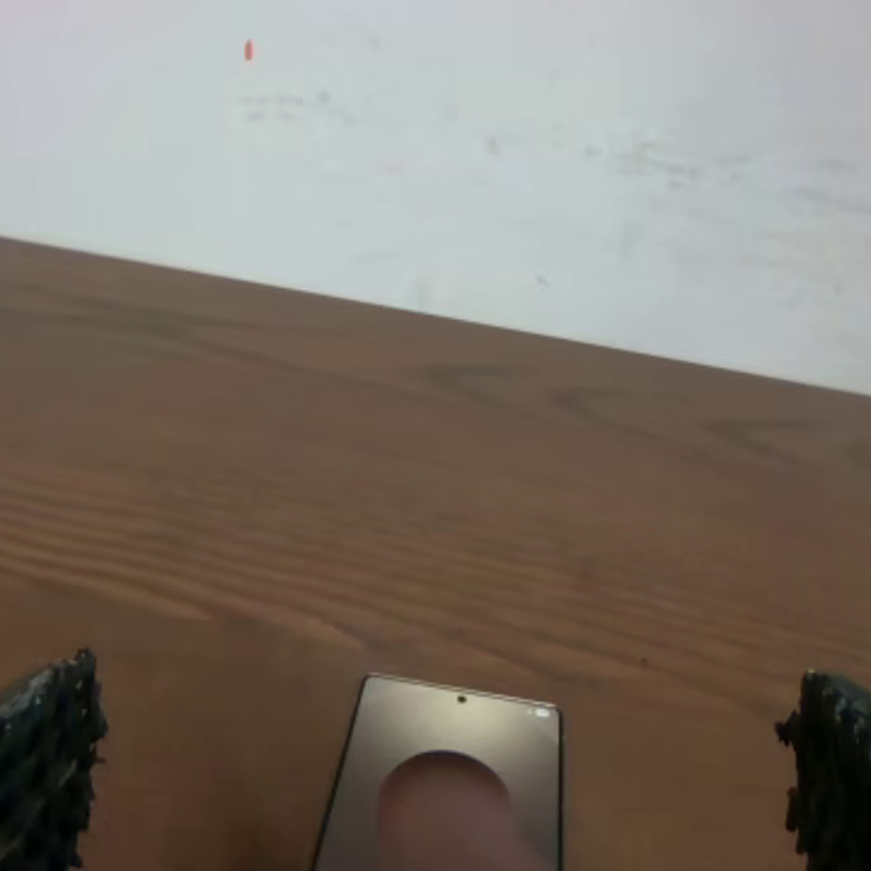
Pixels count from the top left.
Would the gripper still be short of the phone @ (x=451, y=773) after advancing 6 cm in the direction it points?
Yep
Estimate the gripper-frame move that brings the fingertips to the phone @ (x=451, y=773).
0.4 cm to the left, 15.9 cm down, 12.8 cm forward
